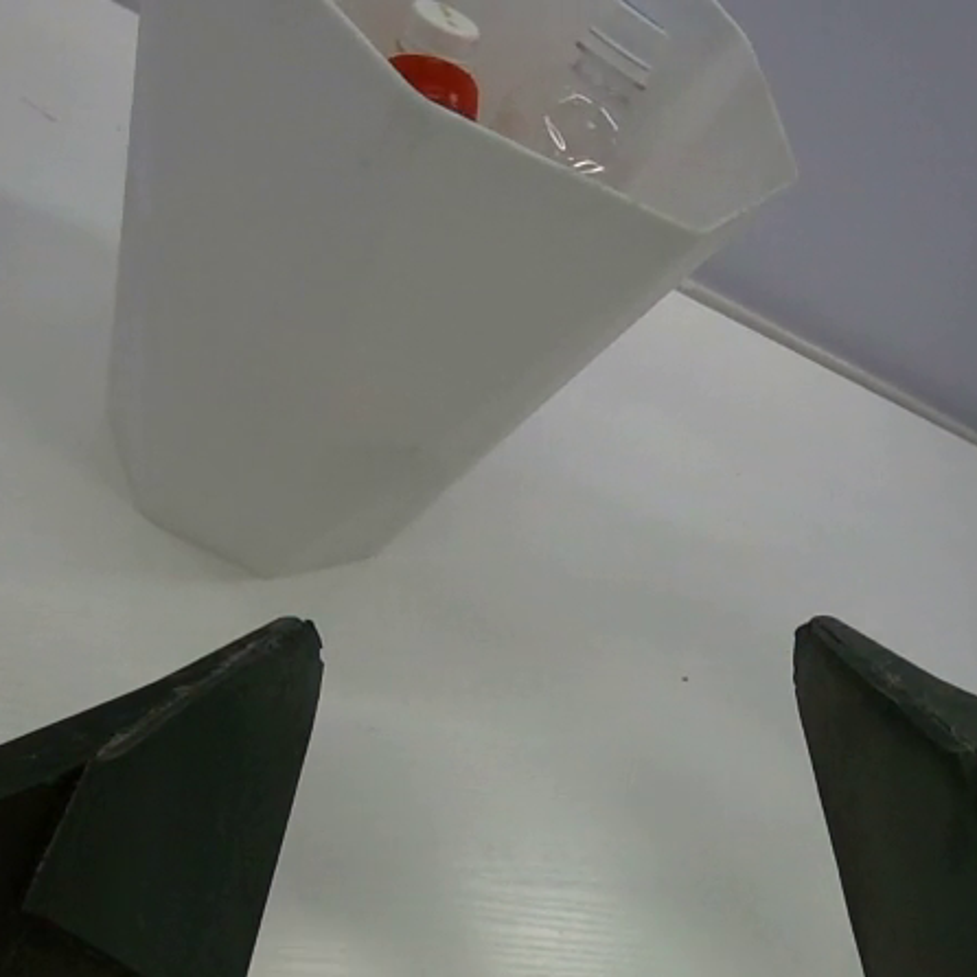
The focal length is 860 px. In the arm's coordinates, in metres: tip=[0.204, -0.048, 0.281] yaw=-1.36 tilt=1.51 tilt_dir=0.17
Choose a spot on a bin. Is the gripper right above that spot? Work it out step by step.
Bin: at (323, 285)
Where the gripper would land: (209, 916)
Offset right in the image ≈ -0.045 m (measured parallel to the ground, though from here the point appears right of the landing spot)
Offset up in the image ≈ 0.130 m
Image right, in the arm's axes = (cos(yaw), sin(yaw)) = (cos(-1.36), sin(-1.36)) = (0.209, -0.978)
Image up, in the arm's axes = (-sin(yaw), cos(yaw)) = (0.978, 0.209)
Move = offset right · image right + offset up · image up = -0.045 · (0.209, -0.978) + 0.130 · (0.978, 0.209) = (0.118, 0.071) m
New position = tip + move = (0.204, -0.048) + (0.118, 0.071) = (0.322, 0.023) m
Length of the move = √(0.118² + 0.071²) = 0.138 m
Lined up (within 0.02 m)? 0.138 ≥ 0.02, so no
